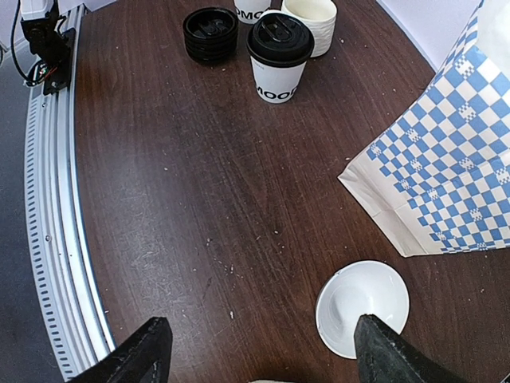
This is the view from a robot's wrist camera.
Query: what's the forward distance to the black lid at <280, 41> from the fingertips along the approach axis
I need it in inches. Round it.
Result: 11 inches
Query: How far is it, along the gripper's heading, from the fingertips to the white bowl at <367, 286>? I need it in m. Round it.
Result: 0.18 metres
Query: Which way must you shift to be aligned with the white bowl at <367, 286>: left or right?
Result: right
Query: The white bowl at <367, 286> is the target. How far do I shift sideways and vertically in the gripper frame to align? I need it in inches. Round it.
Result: right: 5 inches, down: 6 inches
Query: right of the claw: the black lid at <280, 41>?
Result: yes
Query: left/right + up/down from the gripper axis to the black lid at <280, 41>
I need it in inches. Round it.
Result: right: 1 inch, up: 5 inches
